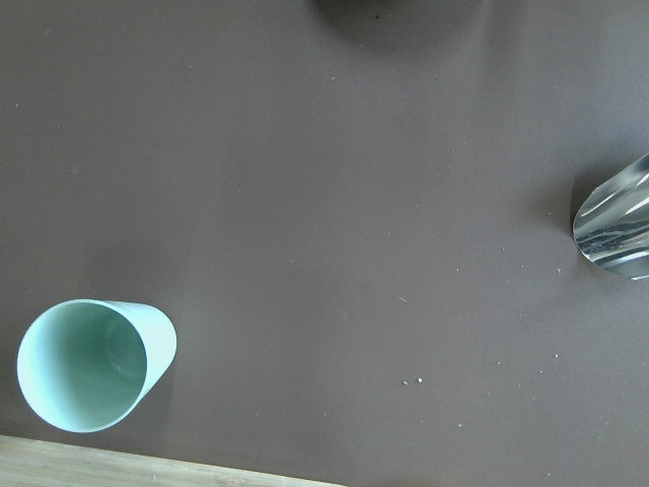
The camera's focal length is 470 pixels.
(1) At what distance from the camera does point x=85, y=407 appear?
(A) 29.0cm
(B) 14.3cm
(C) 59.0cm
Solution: A
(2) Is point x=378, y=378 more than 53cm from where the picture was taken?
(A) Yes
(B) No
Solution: B
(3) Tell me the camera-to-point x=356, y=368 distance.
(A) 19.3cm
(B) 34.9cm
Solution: B
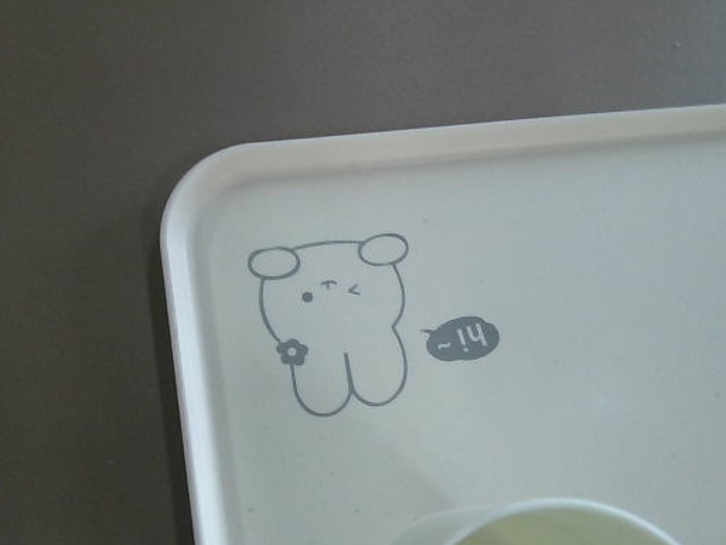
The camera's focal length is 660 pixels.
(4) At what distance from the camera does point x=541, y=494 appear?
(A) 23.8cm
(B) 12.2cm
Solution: A
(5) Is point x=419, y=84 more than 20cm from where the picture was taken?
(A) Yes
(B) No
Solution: A
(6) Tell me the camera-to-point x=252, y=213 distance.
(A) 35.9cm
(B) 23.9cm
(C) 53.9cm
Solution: B
